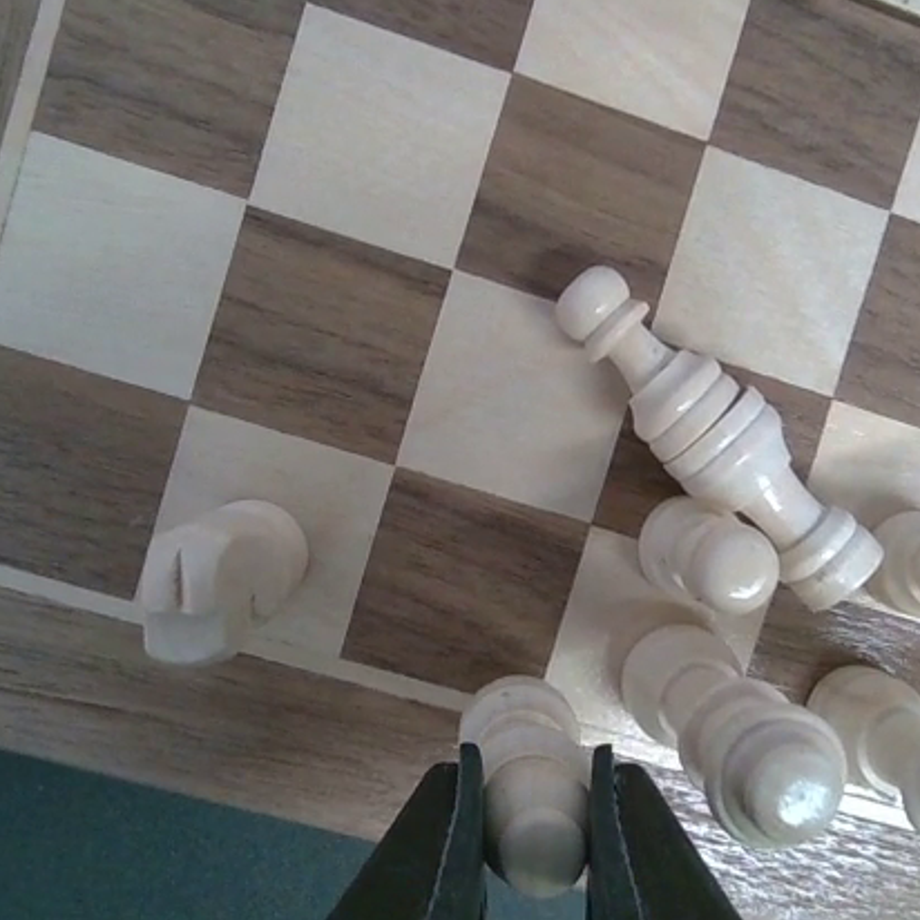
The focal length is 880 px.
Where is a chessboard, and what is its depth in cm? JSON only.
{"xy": [300, 197], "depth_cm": 12.5}
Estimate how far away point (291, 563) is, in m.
0.119
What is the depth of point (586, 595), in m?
0.133
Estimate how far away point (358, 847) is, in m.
0.155
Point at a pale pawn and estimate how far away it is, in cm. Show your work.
Position in the image: (706, 427)
Endpoints: (576, 278), (854, 590)
Size in the image = √((854 − 576)² + (590 − 278)²) = 418 px
Physical size ≈ 5.8 cm
Depth = focal length × physical size / size in the image = 880 × 5.8 / 418 = 12.2 cm
